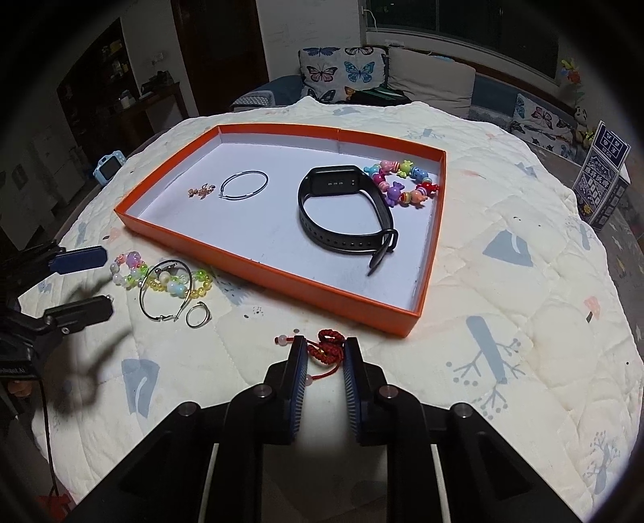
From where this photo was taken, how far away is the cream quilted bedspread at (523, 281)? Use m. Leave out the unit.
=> 0.135
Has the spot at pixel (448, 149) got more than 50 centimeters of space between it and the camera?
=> nope
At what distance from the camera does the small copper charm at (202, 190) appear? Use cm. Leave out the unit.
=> 23.0
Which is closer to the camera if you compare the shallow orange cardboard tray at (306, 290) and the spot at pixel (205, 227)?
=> shallow orange cardboard tray at (306, 290)
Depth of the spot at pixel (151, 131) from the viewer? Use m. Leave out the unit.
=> 2.106
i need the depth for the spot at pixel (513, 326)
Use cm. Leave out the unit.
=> 11.9
